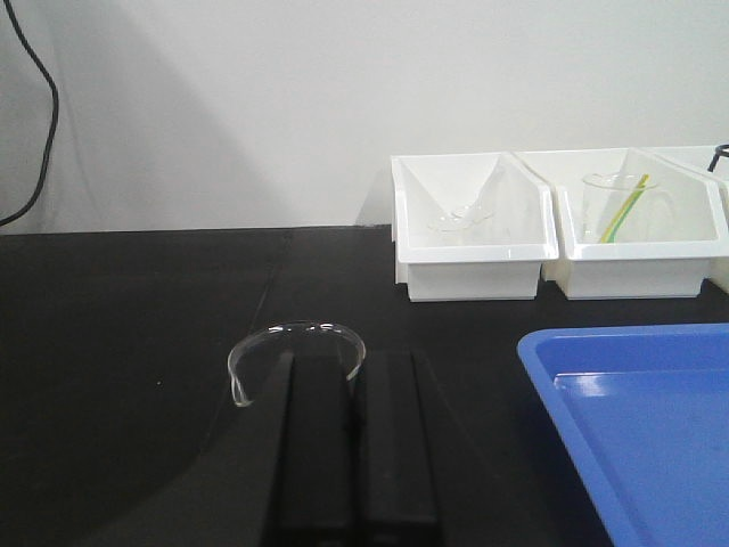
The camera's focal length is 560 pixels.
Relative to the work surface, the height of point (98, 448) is 0 mm.
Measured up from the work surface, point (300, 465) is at 203 mm.
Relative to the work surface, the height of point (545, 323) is 0 mm.
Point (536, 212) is 86 mm above the work surface.
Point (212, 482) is 208 mm above the work surface.
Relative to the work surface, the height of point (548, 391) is 32 mm.
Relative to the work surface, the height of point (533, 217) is 80 mm.
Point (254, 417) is 204 mm above the work surface.
